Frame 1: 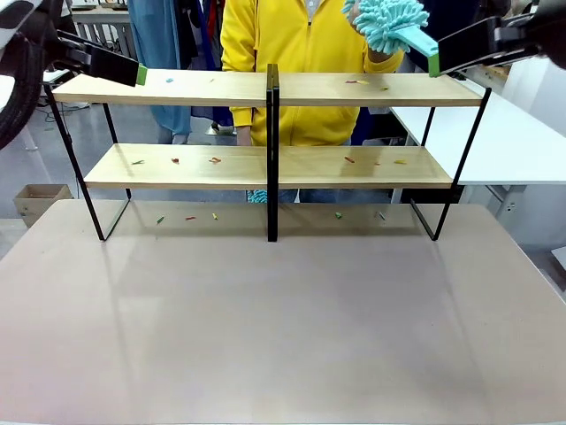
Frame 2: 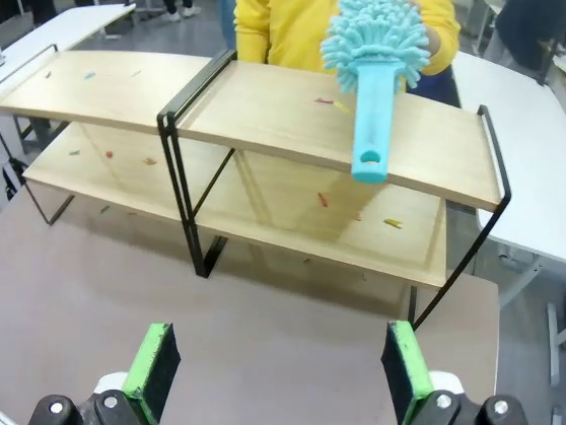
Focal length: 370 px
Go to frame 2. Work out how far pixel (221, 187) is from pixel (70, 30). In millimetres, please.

1732

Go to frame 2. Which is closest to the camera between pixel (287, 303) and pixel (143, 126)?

pixel (143, 126)

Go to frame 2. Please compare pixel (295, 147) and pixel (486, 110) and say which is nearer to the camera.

pixel (295, 147)

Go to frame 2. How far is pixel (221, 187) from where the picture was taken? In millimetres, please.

606

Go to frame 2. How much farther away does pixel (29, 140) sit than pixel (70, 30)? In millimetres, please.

577

